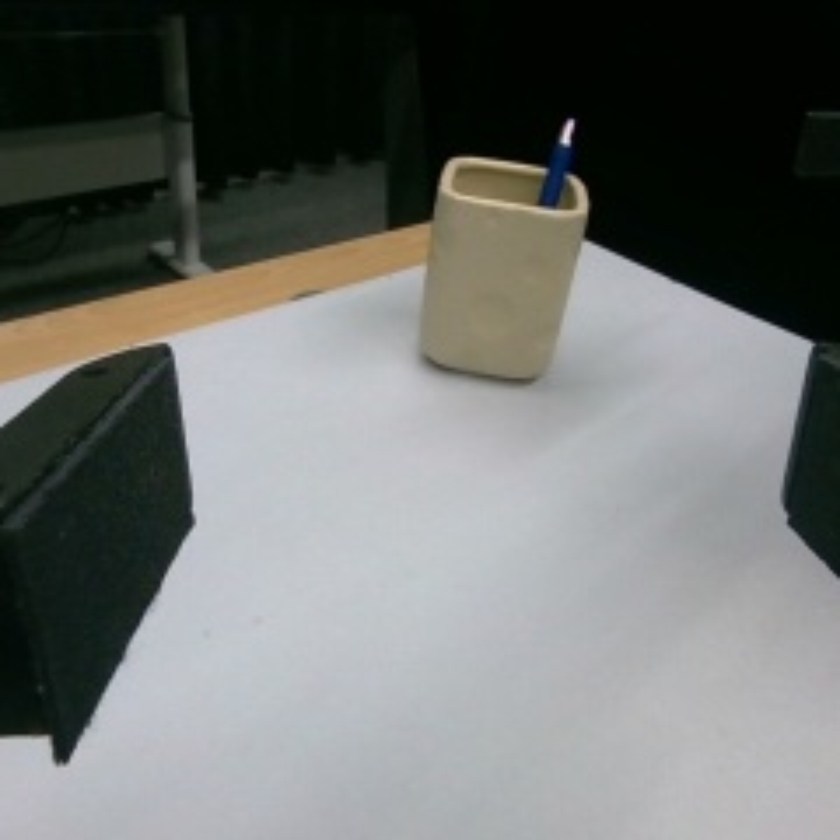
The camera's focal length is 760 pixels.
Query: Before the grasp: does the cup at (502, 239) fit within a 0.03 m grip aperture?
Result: No
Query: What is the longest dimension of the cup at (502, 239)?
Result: Approximately 0.126 m
